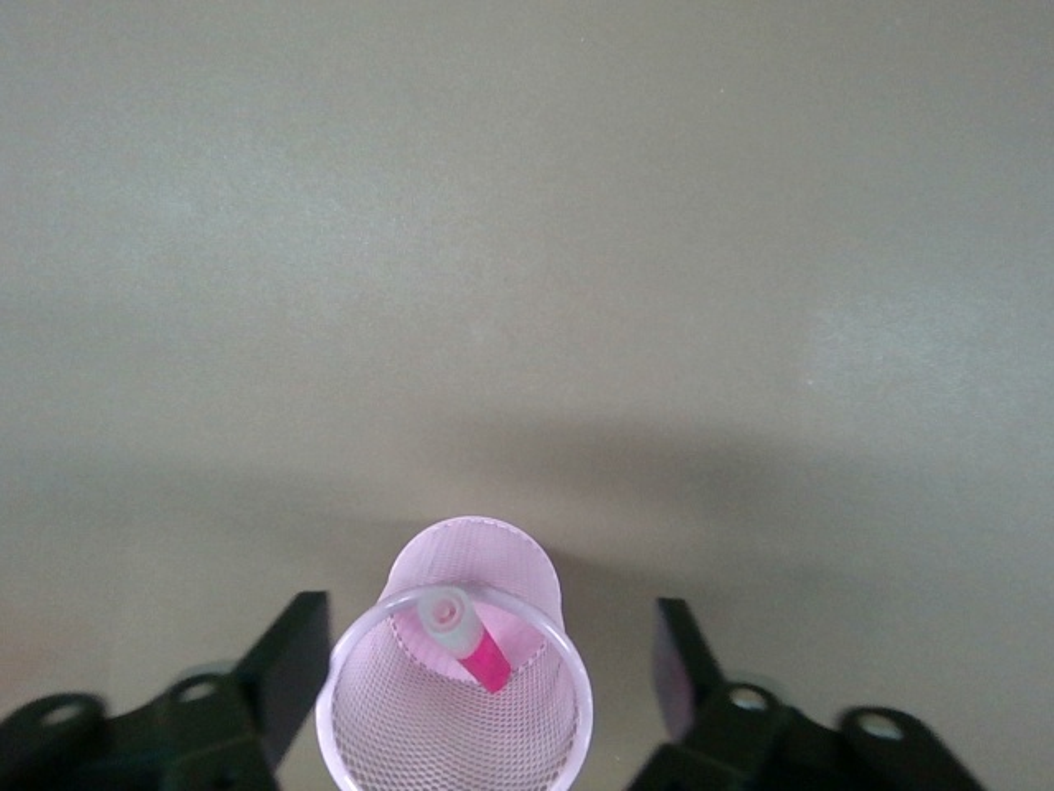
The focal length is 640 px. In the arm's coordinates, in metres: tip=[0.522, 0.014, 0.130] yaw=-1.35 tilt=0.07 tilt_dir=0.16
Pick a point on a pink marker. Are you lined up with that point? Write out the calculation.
Pink marker: pixel (448, 617)
Going straight down, the gripper lands at: (500, 588)
Gap right in the picture ≈ -0.016 m
Gap up in the picture ≈ -0.008 m
Picture right, in the arm's axes = (cos(yaw), sin(yaw)) = (cos(-1.35), sin(-1.35)) = (0.219, -0.976)
Picture up, in the arm's axes = (-sin(yaw), cos(yaw)) = (0.976, 0.219)
Move = gap right * picture right + gap up * picture up = -0.016 * (0.219, -0.976) + (-0.008) * (0.976, 0.219) = (-0.011, 0.014) m
New position = tip + move = (0.522, 0.014) + (-0.011, 0.014) = (0.511, 0.028) m
Distance to move = sqrt((-0.011)^2 + 0.014^2) = 0.018 m
Lined up (within 0.02 m)? 0.018 < 0.02, so yes
